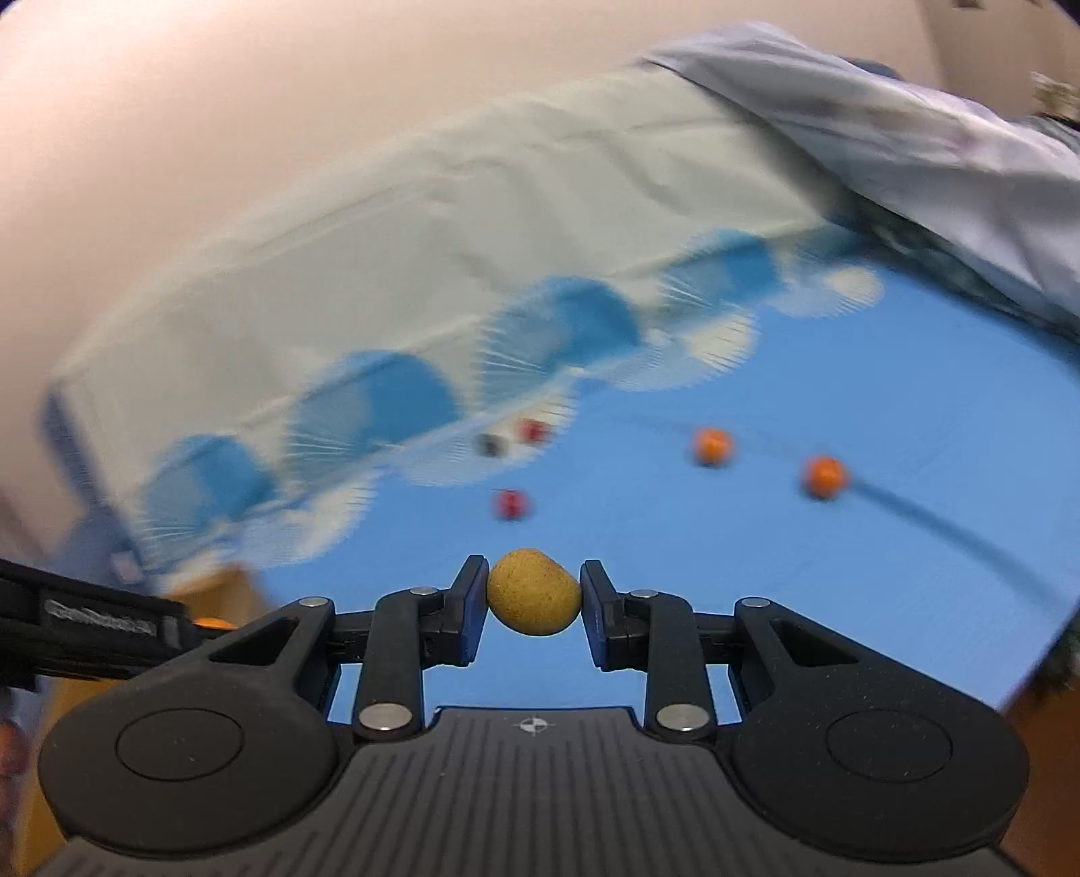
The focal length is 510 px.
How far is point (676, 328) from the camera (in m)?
0.749
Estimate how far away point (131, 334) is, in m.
0.572
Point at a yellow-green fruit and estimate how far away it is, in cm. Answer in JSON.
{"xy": [534, 595], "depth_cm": 12.4}
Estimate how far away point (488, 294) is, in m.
0.686
